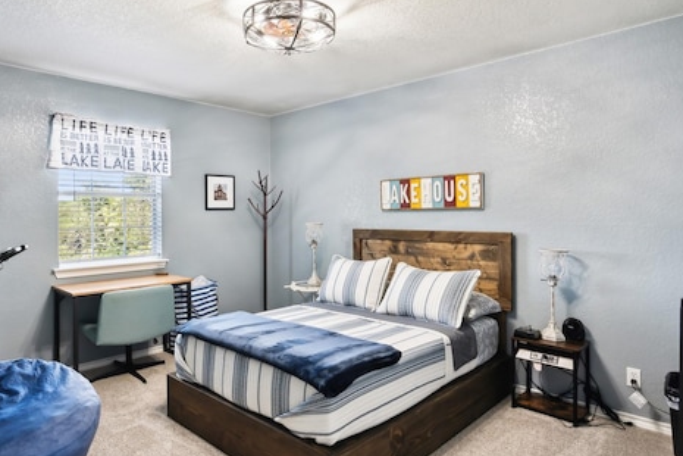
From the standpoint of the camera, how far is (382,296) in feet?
12.7

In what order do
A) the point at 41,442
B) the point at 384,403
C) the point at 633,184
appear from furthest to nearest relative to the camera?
the point at 633,184, the point at 384,403, the point at 41,442

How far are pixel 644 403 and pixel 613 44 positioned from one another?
2.32 meters

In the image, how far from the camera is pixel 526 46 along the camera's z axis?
3.41 metres

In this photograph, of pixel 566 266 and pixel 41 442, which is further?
pixel 566 266

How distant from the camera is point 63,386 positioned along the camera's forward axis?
221 centimetres

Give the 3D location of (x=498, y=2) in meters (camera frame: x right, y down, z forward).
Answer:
(0.88, -1.29, 2.68)

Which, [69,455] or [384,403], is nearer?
[69,455]

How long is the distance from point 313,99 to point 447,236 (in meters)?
2.00

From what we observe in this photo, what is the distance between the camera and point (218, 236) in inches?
194

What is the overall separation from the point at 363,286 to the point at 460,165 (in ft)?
4.22

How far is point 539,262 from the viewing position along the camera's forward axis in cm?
354

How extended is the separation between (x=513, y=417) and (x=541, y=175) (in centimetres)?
170

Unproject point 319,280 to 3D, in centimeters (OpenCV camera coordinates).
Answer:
(-24, 54, 483)

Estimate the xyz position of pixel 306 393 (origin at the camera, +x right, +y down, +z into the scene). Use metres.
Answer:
(-0.18, 0.80, 2.24)

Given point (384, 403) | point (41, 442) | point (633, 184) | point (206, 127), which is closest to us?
point (41, 442)

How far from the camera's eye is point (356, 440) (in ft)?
7.35

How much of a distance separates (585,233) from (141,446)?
10.5ft

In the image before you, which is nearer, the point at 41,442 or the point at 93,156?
the point at 41,442

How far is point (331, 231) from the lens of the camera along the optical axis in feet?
16.0

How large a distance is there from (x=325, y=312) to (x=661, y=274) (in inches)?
87.1

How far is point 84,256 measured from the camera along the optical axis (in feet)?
12.9

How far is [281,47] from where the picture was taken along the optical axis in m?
2.76
